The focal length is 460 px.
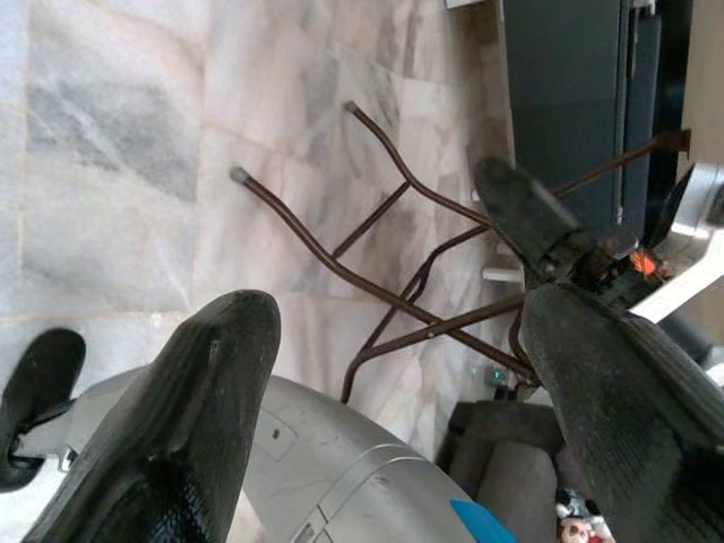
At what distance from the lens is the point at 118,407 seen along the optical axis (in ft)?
0.219

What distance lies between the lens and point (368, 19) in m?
1.147

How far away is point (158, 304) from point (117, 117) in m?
0.285

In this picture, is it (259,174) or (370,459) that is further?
(259,174)

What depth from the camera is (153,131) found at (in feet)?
2.309

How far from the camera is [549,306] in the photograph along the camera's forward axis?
94 millimetres

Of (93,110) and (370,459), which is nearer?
(370,459)

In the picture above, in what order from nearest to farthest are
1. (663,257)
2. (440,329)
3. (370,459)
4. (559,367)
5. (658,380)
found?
1. (658,380)
2. (559,367)
3. (663,257)
4. (370,459)
5. (440,329)

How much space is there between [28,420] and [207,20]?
659 millimetres

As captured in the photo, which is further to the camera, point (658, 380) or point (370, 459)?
point (370, 459)

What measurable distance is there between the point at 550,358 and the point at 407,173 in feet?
3.607

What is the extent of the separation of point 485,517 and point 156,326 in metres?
0.621

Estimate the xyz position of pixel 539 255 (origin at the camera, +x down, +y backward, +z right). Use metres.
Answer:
(-0.007, -0.215, 0.080)

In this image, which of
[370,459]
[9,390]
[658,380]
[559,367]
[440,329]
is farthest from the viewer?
[440,329]

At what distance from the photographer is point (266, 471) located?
274 millimetres

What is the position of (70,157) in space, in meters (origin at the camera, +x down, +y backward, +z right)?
(-0.152, -0.612, -0.395)

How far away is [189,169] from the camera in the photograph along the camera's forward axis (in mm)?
760

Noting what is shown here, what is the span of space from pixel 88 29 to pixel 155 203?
24.4 cm

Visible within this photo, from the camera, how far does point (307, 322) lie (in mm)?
1046

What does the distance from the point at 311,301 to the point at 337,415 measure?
30.20 inches

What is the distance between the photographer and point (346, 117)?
3.633 ft

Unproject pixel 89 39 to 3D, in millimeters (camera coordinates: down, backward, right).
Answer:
(-315, -621, -375)

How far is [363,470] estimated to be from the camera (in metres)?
0.255
